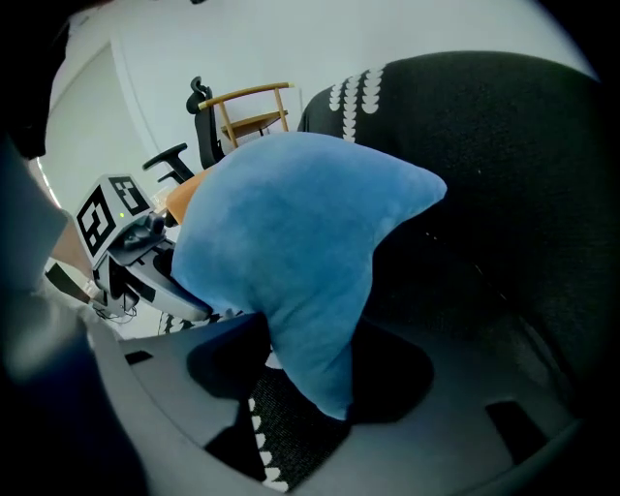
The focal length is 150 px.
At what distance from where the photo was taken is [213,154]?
2.135 feet

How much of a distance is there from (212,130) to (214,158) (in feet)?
0.529

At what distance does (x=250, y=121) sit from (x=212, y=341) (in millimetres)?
709

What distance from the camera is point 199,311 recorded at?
0.116m

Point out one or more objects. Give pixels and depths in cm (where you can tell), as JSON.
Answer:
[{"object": "wooden chair", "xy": [253, 106]}, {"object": "black office chair", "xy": [199, 127], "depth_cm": 70.1}]

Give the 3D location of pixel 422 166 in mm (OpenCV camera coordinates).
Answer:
(164, -116, 167)

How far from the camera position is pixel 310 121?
13.64 inches

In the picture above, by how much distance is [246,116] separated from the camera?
85.9 centimetres

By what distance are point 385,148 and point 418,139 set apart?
6.2cm

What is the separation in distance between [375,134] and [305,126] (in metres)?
0.268

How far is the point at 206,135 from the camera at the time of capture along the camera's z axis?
0.629 metres

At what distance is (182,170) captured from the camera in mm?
509

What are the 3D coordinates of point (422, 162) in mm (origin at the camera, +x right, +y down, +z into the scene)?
(164, -121, 165)

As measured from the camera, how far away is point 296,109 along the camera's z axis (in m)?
0.637

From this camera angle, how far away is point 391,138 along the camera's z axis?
0.189 metres
